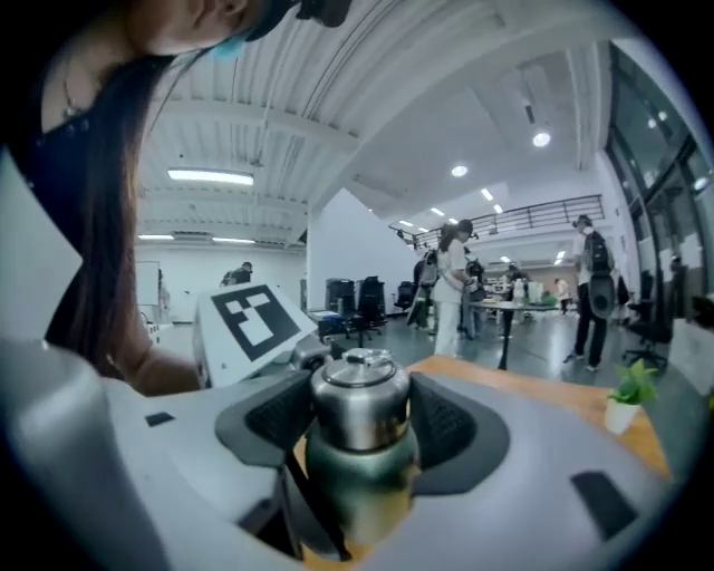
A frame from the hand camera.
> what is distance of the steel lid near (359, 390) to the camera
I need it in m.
0.079 m, roughly.
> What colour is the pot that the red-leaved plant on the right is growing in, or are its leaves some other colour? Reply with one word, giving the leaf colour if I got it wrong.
Green
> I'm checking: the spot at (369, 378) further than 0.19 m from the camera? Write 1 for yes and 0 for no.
0
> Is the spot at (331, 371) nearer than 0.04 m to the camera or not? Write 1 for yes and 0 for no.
0
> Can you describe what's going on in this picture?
A gripper is holding a metallic container above a wooden table, with a long-haired person leaning in close on the left. Behind them is a big, white-walled room where several people stand around among tables and black office chairs. Tall windows run along the right side.
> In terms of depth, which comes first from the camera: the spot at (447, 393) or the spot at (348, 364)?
The nearer one is the spot at (447, 393).
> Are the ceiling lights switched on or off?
The ceiling lights are switched on.
